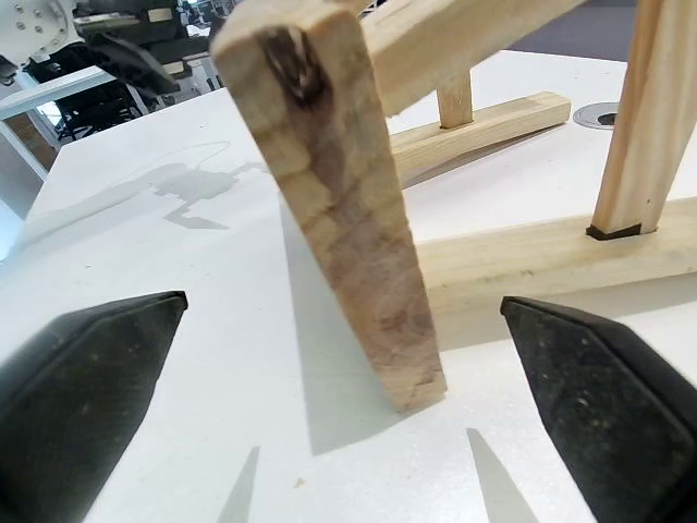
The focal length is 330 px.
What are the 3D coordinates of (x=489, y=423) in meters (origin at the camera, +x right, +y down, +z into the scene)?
(0.055, 0.056, 0.128)

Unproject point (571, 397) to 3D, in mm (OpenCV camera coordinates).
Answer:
(47, 25, 70)

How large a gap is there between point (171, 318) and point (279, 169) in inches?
2.06

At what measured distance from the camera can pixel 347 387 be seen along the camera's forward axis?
0.152 m

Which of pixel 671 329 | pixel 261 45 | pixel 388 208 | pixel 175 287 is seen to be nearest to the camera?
pixel 261 45

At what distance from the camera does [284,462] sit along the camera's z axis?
133mm

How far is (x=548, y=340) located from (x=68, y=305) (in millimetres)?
305

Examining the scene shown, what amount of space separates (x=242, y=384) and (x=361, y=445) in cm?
6.7

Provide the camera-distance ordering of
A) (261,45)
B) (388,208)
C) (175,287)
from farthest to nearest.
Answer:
(175,287) > (388,208) > (261,45)

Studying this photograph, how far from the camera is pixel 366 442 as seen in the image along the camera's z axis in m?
0.133

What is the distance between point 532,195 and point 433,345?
6.67 inches

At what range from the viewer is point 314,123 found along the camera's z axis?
0.069 m

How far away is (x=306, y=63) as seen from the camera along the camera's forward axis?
0.203 feet

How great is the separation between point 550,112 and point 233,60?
32.1 cm

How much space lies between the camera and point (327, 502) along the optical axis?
12.0cm

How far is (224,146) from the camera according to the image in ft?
1.438

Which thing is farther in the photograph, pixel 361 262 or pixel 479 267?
pixel 479 267

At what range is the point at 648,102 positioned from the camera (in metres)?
0.116

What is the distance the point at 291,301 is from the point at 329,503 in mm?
108

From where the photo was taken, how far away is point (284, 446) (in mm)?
138

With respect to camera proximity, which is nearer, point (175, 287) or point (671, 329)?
point (671, 329)

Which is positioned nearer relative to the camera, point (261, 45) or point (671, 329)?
point (261, 45)

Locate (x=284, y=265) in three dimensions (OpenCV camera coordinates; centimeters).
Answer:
(-4.3, -1.0, 22.6)
